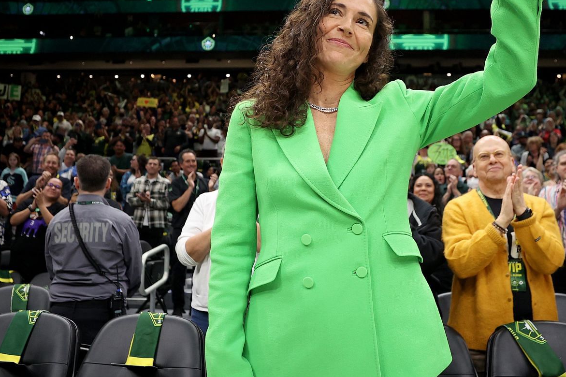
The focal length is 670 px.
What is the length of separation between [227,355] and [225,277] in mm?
152

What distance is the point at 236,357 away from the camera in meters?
1.29

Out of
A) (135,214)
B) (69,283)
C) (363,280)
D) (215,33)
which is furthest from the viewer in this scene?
(215,33)

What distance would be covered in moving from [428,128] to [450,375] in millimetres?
1497

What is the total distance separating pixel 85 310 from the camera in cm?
366

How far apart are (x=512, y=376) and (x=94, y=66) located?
82.4 ft

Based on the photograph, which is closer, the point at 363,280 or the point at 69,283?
the point at 363,280

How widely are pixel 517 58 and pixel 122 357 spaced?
6.84 ft

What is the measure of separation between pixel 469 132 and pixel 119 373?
944 cm

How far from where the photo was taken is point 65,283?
3.71 metres

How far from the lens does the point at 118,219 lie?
3.80 meters

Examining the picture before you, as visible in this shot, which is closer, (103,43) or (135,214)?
(135,214)

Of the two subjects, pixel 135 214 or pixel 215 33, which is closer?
pixel 135 214

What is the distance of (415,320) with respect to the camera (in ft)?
4.23

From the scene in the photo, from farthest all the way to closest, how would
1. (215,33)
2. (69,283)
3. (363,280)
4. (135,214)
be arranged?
(215,33) > (135,214) > (69,283) > (363,280)

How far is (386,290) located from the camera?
1.29 metres

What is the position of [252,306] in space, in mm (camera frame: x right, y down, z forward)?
(-60, 234, 1346)

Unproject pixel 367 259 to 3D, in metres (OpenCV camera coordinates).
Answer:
(0.16, 0.14, 1.28)

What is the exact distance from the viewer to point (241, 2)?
946 inches

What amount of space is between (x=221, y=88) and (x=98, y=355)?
18.9 meters

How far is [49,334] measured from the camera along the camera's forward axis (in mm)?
2916

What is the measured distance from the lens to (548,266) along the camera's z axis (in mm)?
2921

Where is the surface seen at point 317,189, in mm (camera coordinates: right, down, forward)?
(67, 1, 1289)
